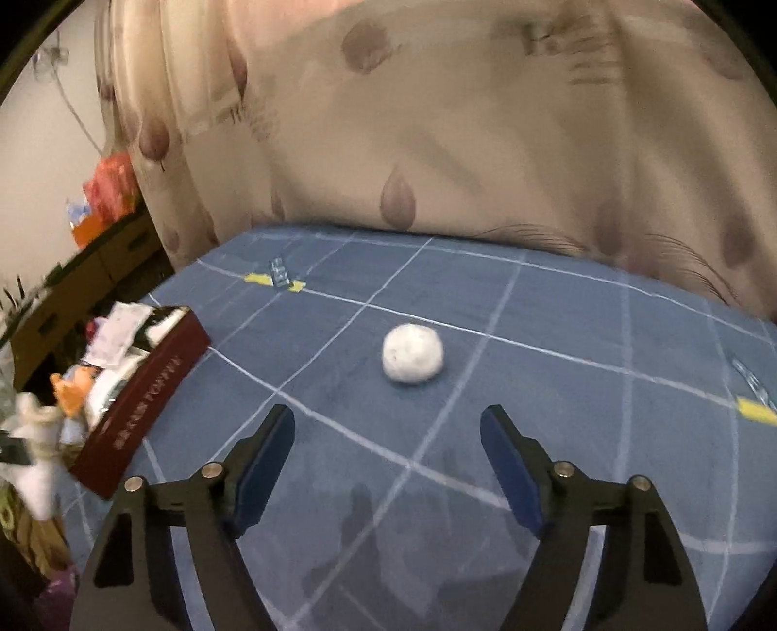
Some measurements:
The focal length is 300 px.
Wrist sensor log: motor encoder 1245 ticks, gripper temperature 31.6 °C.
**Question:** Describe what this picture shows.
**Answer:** Two dark gripper fingers reach over a blue cloth with a white line pattern, where a fluffy white ball lies in front of a beige patterned curtain, with a box of assorted items off to the left.

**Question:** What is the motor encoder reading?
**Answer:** 1245 ticks

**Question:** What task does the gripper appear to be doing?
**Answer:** It seems to be getting ready to pick up the small white ball.

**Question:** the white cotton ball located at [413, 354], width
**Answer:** Approx. 0.043 metres.

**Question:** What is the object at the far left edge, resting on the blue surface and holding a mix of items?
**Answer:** It is a dark red box with pale lettering on its side.

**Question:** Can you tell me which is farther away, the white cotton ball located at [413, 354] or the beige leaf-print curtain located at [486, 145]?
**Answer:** The beige leaf-print curtain.

